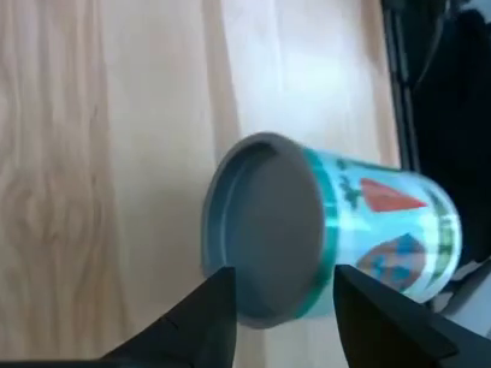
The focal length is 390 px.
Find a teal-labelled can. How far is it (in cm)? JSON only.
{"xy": [342, 224], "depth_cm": 10.8}
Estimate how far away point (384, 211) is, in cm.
11.9
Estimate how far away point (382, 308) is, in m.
0.078
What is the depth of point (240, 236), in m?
0.134
